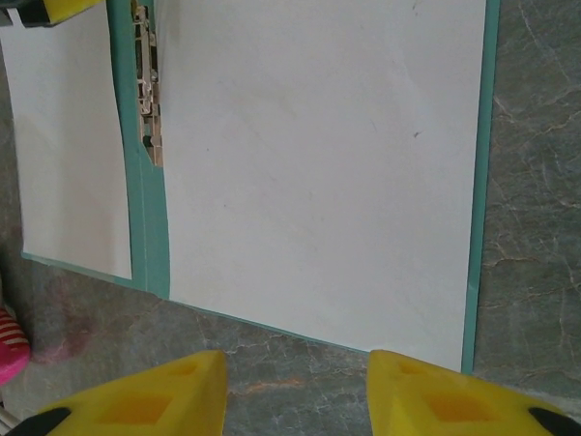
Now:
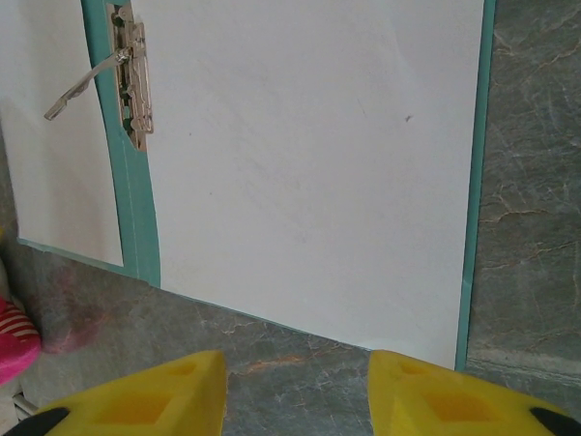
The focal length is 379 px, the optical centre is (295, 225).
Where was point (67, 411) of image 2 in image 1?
on the gripper
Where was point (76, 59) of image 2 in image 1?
[101, 81]
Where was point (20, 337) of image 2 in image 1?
[11, 346]
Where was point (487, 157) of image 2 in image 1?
[487, 208]
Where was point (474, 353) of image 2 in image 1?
hidden
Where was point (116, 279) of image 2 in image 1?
[119, 294]
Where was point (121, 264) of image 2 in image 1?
[129, 277]
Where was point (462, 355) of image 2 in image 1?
hidden
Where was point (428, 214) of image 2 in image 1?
[431, 254]
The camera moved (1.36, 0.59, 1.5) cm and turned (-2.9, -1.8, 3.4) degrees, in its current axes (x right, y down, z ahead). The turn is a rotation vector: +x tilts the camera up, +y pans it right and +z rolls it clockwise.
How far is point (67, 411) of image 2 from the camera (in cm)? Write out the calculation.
Same point in image 1: it moves with the camera, so can't triangulate
Depth by eye ≈ 6.3 cm
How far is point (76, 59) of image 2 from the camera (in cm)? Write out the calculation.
Same point in image 1: (101, 81)
Lens distortion: small
Without the rotation = (101, 81) rotated by (2.9, 1.8, -3.4) degrees = (103, 73)
Disparity in x = 103 - 76 = 27 px
Pixels from centre = 103 - 295 = -192 px
Depth = (focal length * move right - pixels from centre * move ahead) / disparity = (379 * 1.36 - (-192) * 1.5) / 27 = (515.44 - (-288)) / 27 = 803.44 / 27 = 29.8 cm
